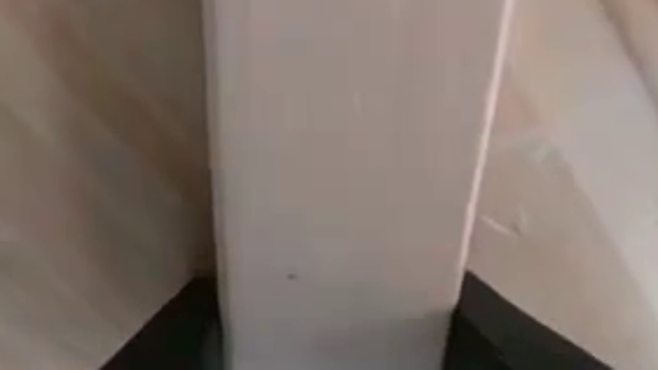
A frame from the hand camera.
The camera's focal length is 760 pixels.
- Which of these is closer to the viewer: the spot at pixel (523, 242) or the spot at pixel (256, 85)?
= spot at pixel (256, 85)
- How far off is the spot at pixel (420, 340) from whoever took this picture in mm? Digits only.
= 98
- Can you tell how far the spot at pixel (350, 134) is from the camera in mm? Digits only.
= 78
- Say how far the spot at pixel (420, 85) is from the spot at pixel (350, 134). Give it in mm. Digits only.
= 9
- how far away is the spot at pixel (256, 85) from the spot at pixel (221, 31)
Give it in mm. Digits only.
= 7
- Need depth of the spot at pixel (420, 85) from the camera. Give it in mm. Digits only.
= 76
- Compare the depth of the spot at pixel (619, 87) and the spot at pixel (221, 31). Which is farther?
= spot at pixel (619, 87)
